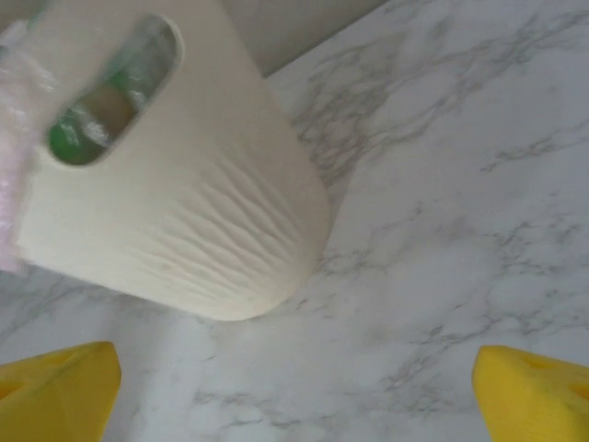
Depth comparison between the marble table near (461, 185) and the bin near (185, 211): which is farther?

the marble table

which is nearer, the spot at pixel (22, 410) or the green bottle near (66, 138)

the spot at pixel (22, 410)

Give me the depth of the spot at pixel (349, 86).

49.2 cm

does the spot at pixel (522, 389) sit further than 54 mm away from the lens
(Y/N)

Y

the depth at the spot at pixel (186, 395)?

38.2 cm

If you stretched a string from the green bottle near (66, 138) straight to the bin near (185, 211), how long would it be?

8.4 cm

